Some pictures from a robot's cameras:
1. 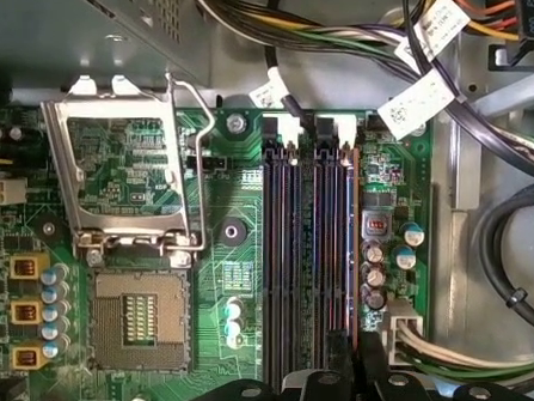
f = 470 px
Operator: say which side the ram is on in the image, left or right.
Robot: Right
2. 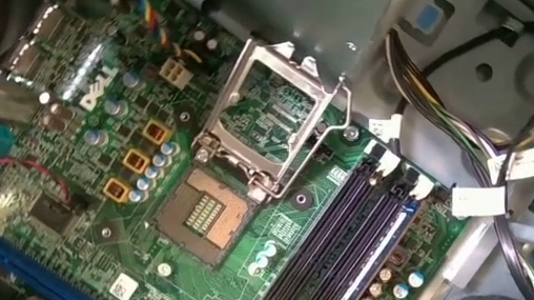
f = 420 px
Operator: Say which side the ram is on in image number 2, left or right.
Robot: Right
